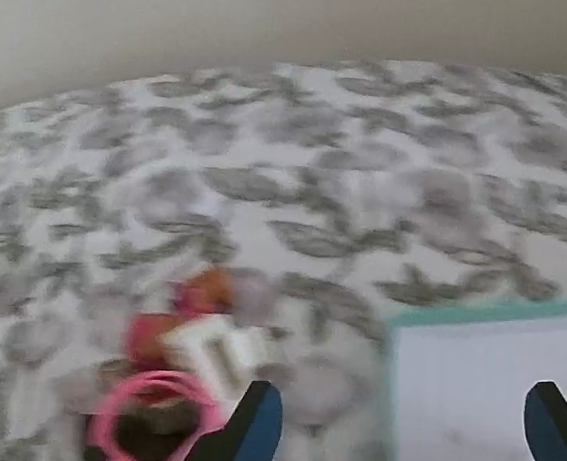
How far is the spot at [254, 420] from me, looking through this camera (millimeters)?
97 mm
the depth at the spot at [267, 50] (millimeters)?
500 mm
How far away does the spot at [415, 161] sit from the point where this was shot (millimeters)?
348 mm
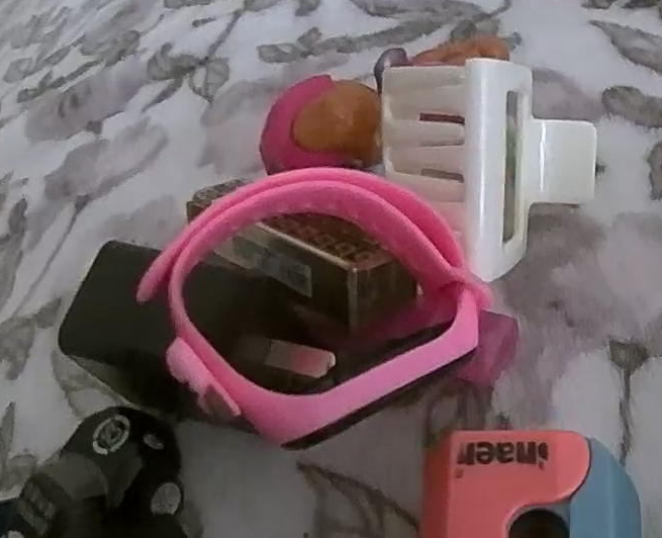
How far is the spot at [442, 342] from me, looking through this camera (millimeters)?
116 mm
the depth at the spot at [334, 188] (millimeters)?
121 mm
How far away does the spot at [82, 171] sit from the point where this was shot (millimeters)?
264 mm
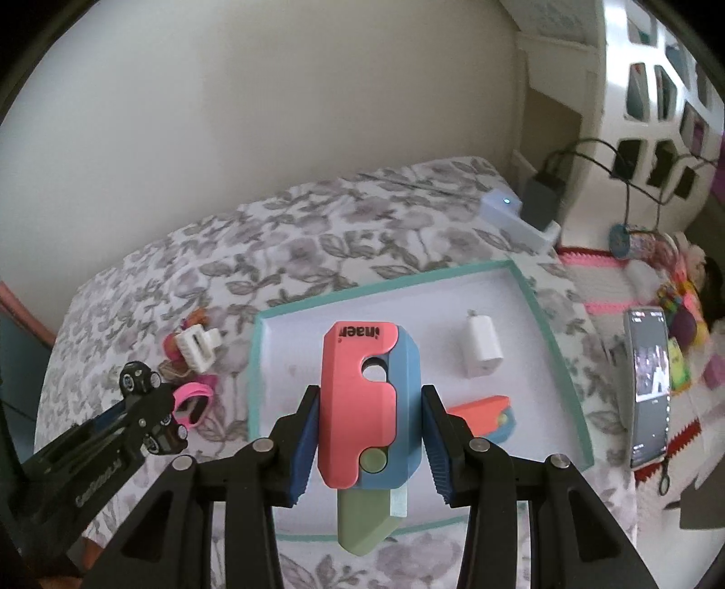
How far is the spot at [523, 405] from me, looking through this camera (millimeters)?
221 mm
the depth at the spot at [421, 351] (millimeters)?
269 mm
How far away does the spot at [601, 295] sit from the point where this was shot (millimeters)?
275 mm
